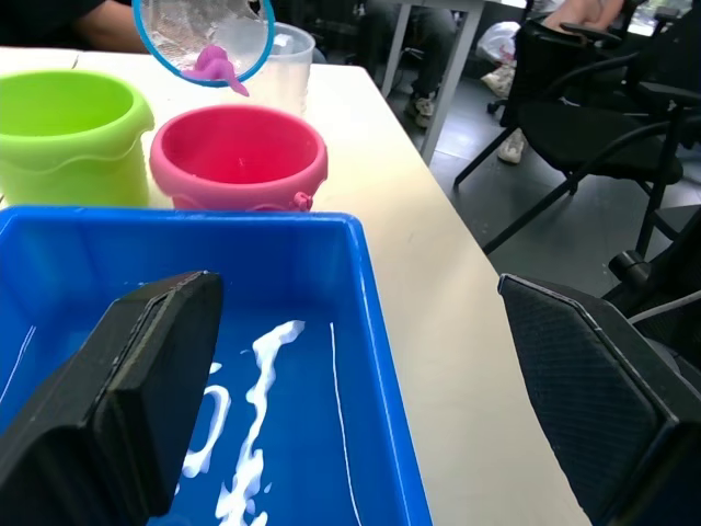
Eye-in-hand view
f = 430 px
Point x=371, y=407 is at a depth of 18.0 centimeters.
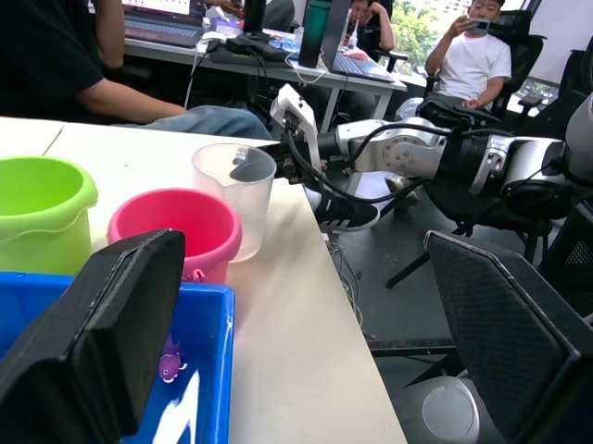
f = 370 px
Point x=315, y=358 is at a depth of 33.5 centimeters.
